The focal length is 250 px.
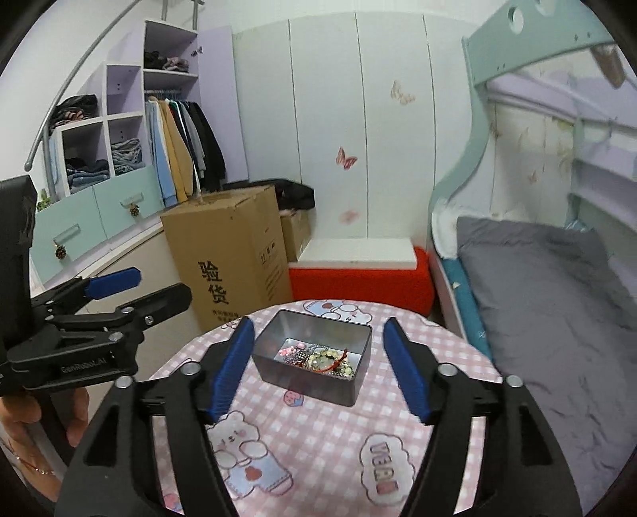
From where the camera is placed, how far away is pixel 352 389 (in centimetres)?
25.4

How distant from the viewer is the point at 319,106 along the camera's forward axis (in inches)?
47.32

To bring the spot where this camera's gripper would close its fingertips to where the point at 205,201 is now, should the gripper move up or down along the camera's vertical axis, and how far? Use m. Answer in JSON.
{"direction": "up", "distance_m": 0.298}

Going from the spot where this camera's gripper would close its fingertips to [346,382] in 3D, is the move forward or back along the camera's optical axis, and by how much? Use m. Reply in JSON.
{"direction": "forward", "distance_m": 0.119}

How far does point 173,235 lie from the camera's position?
36.68 inches

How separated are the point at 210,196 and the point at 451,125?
4.404 ft

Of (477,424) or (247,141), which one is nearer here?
(477,424)

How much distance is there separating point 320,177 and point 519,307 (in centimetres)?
122.2

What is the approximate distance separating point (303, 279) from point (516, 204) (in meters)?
1.410

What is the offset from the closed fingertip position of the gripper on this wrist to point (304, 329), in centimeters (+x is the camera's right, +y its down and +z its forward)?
(-2.3, 7.1, 24.0)

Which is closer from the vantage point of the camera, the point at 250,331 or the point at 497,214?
the point at 250,331

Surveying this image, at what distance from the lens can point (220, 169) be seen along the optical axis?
132.2cm

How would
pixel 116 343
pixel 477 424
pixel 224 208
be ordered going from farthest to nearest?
pixel 224 208 > pixel 477 424 > pixel 116 343

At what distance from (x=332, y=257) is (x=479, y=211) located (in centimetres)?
94.2

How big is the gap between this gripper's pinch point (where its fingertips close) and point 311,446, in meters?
0.209

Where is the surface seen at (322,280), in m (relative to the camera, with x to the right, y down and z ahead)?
(0.022, 0.112, 1.292)

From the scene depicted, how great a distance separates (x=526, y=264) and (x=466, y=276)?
306 mm

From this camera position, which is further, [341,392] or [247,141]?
[247,141]

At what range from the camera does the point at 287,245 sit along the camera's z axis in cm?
128.6

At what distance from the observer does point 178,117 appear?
100.1 cm

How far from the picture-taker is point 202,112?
1219 millimetres

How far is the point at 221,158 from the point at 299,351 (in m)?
1.314

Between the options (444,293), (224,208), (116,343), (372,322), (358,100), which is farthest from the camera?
(358,100)

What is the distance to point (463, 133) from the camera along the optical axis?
3.547 feet

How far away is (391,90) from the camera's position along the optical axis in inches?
42.14

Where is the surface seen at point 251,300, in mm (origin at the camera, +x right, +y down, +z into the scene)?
(-284, 176, 1002)

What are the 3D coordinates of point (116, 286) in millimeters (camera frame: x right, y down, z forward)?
(-180, 24, 163)
